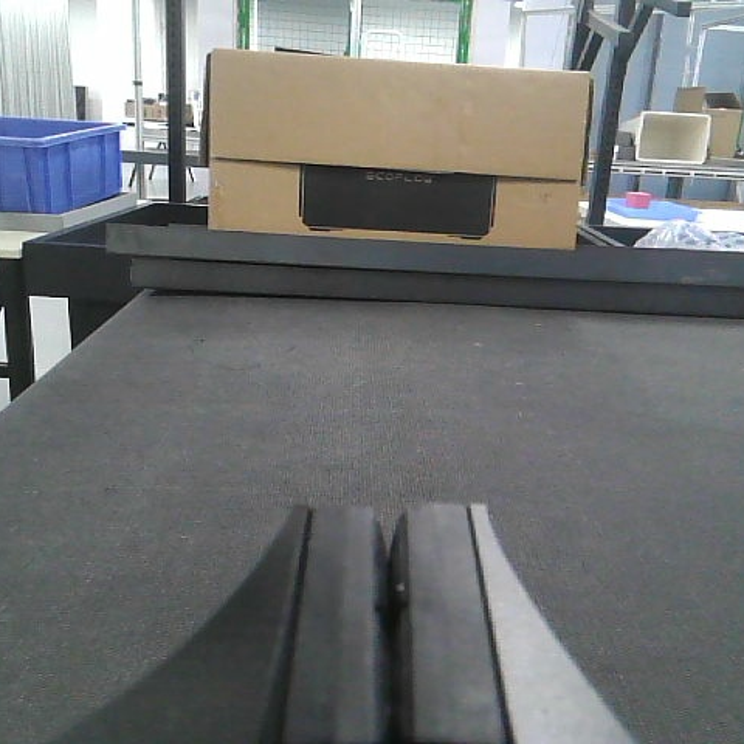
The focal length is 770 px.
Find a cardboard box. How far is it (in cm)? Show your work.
Location: (396, 148)
Endpoints: (207, 138), (581, 160)
Apparent span = sqrt((581 - 207)^2 + (160 - 138)^2) = 375 px
Physical span ≈ 45.3 cm
Depth = focal length * physical span / apparent span = 770 * 45.3 / 375 = 93.0 cm
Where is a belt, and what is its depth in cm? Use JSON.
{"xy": [516, 403], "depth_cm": 63.9}
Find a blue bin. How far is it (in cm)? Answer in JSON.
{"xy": [10, 163], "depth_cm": 143.5}
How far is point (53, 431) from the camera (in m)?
0.55
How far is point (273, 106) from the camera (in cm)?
90.5
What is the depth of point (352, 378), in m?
0.68
